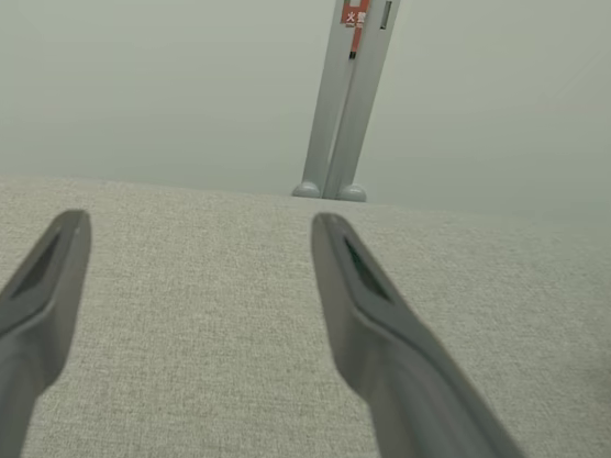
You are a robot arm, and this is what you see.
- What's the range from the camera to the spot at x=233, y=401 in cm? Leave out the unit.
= 25.6
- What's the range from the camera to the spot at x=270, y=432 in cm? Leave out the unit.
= 24.6
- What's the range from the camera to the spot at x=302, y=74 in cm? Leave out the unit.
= 71.5
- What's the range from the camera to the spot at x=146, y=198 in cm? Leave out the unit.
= 41.8
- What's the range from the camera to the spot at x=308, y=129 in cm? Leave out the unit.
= 75.6
